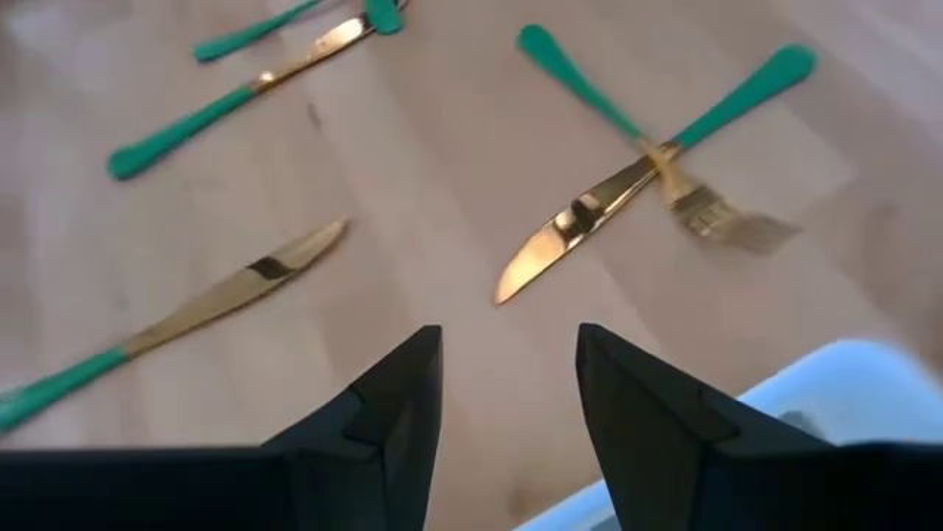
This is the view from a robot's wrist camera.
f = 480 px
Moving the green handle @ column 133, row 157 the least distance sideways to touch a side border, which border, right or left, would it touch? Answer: left
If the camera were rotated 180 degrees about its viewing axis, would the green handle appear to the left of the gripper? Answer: no
